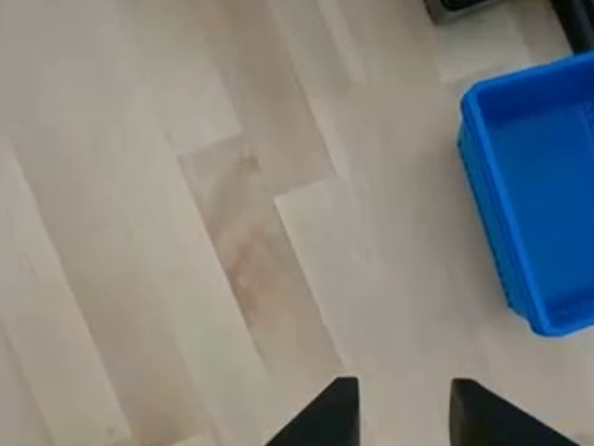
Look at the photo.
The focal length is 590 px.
fingertips to the blue basket at [584, 197], forward component along the tool axis only?
1) 54cm
2) 30cm
2
Please say if the blue basket at [584, 197] is on the left or right of the tool.
1) right
2) left
1
